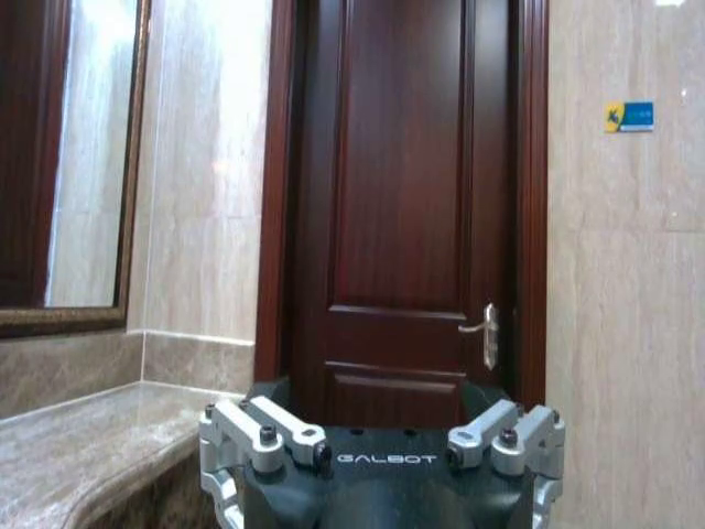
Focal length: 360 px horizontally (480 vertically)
- how far is point [593, 127] from point [229, 375] in real life
(Unit: millimeters) Just the number.
= 1184
- what depth is point [579, 270] at
(Unit: millimeters) Just the number.
= 975
- farther from camera: point [313, 46] than point [669, 374]? Return a boolean.
= True
- Please tell me the depth of point [284, 338] as seen from the camera. (Unit: millimeters) Just the number.
= 1091
- Is point [229, 375] out past 500 mm from the camera? Return a boolean.
= True
- How far into the scene is point [484, 201], counting from the camera in millimeters? Just the number.
= 1112
- Depth to point [593, 127], please. (Unit: millimeters) Just the number.
= 1001
